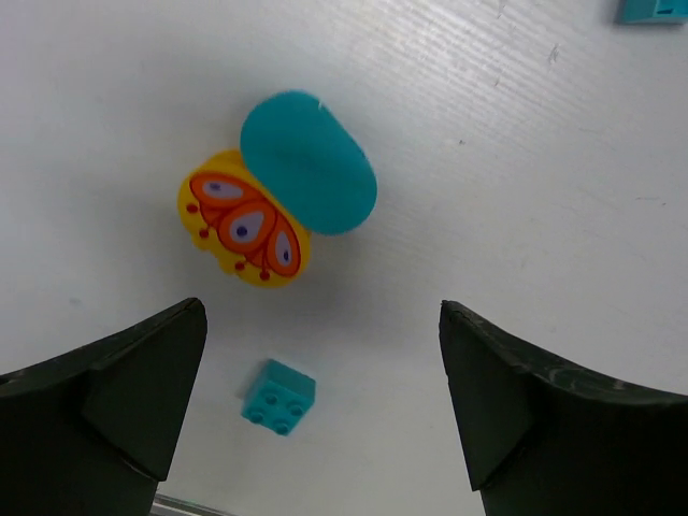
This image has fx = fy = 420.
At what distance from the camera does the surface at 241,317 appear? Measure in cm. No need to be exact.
24 cm
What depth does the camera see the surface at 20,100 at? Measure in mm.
187 mm
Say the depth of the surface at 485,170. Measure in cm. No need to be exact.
20 cm
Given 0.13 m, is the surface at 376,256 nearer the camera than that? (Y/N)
N
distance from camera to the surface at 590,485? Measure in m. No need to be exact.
0.06 m
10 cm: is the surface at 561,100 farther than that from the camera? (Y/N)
Y
